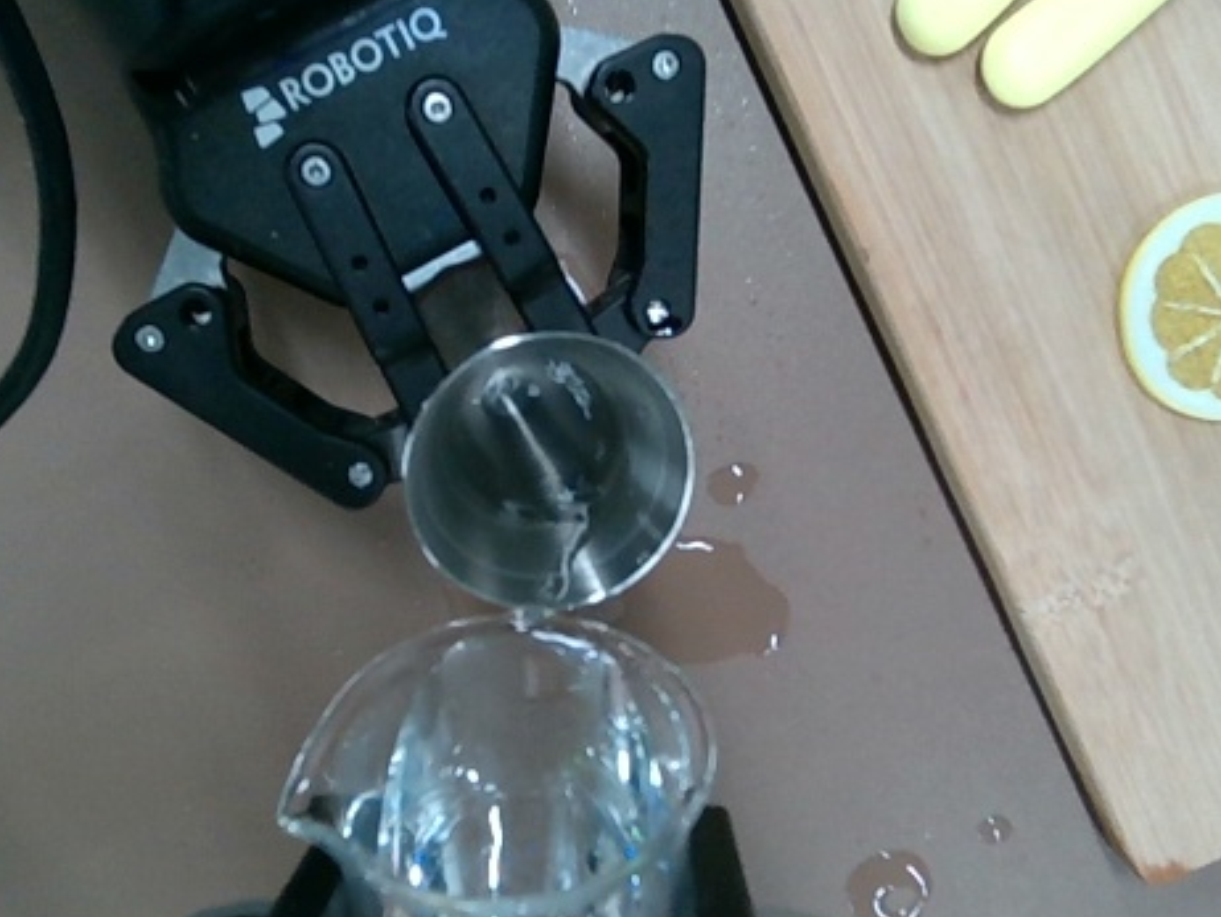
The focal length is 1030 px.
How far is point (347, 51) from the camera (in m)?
0.164
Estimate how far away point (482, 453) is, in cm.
15.7
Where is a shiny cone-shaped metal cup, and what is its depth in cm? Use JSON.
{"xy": [548, 458], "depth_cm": 15.7}
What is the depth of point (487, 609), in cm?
29.3
